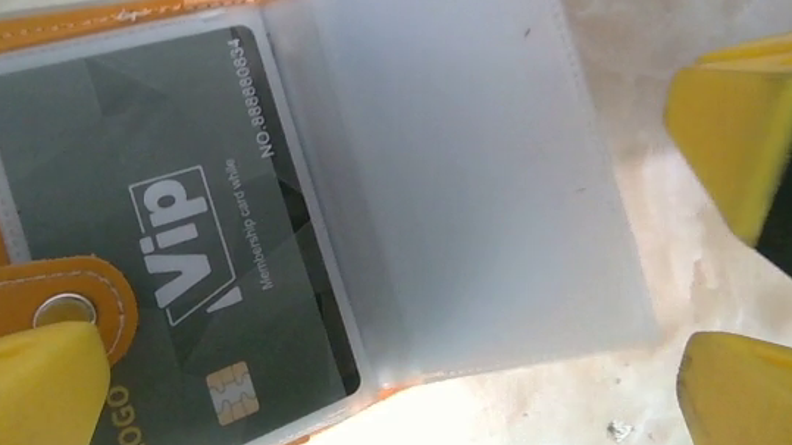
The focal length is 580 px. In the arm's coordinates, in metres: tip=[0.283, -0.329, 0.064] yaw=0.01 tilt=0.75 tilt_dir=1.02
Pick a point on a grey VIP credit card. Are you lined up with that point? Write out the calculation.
Grey VIP credit card: at (141, 152)
Spot straight below the gripper: (317, 325)
Error right in the picture ≈ -0.038 m
Error up in the picture ≈ 0.036 m
Picture right, in the arm's axes = (cos(yaw), sin(yaw)) = (cos(0.01), sin(0.01)) = (1.000, 0.010)
Picture up, in the arm's axes = (-sin(yaw), cos(yaw)) = (-0.010, 1.000)
Move = error right × picture right + error up × picture up = -0.038 × (1.000, 0.010) + 0.036 × (-0.010, 1.000) = (-0.038, 0.036) m
Target = tip + move = (0.283, -0.329) + (-0.038, 0.036) = (0.245, -0.293) m
Distance to move = √((-0.038)² + 0.036²) = 0.052 m
Lined up (within 0.02 m)? 0.052 ≥ 0.02, so no
